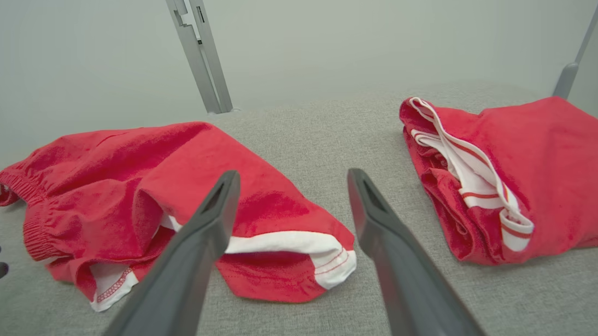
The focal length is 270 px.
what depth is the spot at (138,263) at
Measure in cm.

20.6 cm

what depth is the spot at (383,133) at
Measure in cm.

32.5 cm

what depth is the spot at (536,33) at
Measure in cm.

67.9 cm

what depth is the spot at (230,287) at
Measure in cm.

18.5 cm

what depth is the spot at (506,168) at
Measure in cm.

21.1 cm

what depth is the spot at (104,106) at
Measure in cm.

71.4 cm

